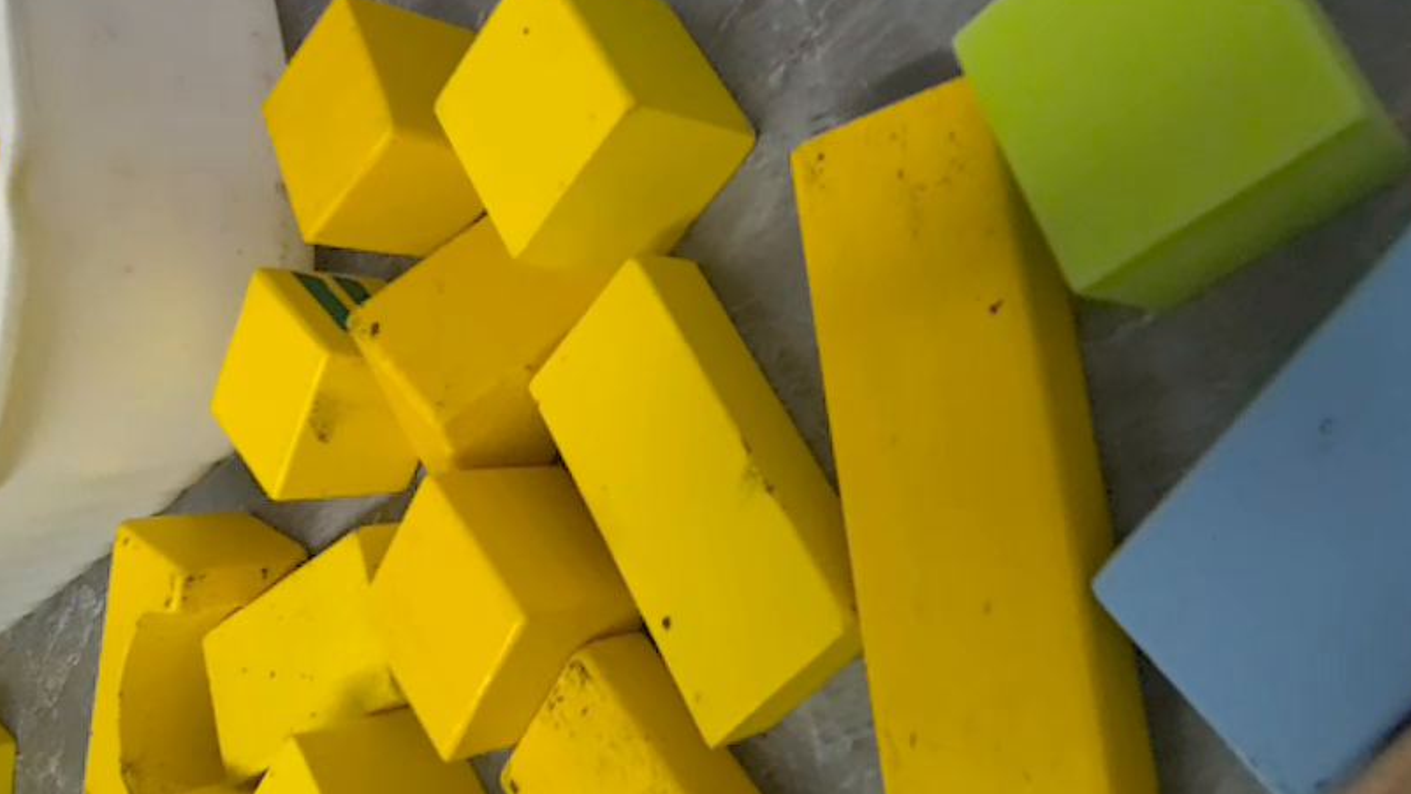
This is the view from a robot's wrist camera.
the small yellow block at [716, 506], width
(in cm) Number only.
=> 3.3
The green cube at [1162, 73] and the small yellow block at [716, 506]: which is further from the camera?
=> small yellow block
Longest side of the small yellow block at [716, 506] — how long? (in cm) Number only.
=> 6.2
